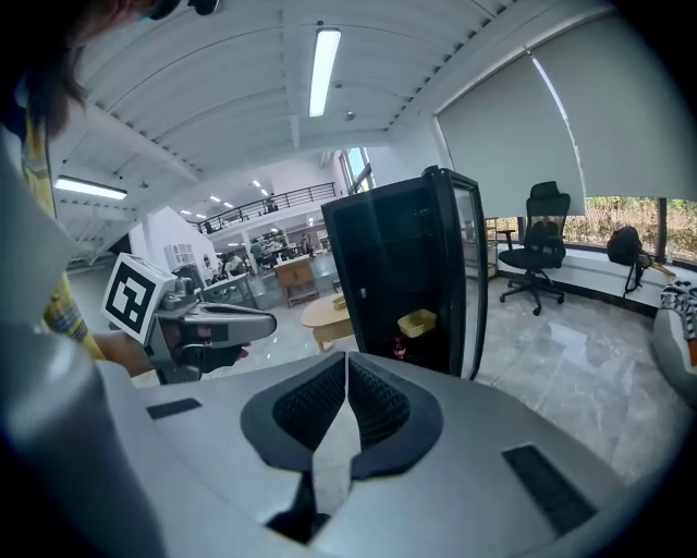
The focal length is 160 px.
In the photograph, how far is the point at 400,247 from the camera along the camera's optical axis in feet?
1.717

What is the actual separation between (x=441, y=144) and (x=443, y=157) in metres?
0.209

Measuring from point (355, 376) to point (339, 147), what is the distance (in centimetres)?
328.2

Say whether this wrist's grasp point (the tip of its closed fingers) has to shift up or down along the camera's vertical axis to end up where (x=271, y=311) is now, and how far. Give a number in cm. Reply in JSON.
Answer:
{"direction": "down", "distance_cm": 51.2}

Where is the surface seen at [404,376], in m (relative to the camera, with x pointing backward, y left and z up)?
(-0.071, -0.026, -0.049)

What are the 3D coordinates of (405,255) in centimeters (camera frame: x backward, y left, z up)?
(-53.2, -18.2, 6.8)

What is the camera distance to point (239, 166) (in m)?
2.032

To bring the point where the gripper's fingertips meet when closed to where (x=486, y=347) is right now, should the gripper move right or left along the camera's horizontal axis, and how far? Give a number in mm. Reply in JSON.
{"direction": "right", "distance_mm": 879}

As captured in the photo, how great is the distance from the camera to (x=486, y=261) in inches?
21.31

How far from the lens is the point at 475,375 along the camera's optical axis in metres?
0.672

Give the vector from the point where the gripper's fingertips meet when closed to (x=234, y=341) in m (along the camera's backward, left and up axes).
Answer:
(-0.038, 0.114, -0.015)

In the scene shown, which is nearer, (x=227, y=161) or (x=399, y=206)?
(x=399, y=206)

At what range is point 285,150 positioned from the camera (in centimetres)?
217.3

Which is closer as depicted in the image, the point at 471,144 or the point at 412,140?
the point at 471,144

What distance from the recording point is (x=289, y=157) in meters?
2.227

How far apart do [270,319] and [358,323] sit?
0.450 metres

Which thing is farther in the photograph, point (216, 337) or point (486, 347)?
point (486, 347)

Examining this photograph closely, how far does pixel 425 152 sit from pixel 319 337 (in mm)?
2910

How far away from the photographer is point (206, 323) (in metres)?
0.125

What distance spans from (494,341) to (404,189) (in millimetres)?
1142

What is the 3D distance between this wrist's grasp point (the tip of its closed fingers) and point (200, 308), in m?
0.173

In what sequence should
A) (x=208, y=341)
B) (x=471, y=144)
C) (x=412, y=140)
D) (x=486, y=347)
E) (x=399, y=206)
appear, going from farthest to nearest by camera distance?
1. (x=412, y=140)
2. (x=471, y=144)
3. (x=486, y=347)
4. (x=399, y=206)
5. (x=208, y=341)

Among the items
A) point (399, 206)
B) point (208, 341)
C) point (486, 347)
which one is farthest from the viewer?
point (486, 347)

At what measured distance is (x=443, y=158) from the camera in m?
1.891

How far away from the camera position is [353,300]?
0.567 meters

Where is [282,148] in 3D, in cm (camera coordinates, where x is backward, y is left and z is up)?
(-214.6, 109.6, 204.3)

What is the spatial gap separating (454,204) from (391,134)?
337.1 centimetres
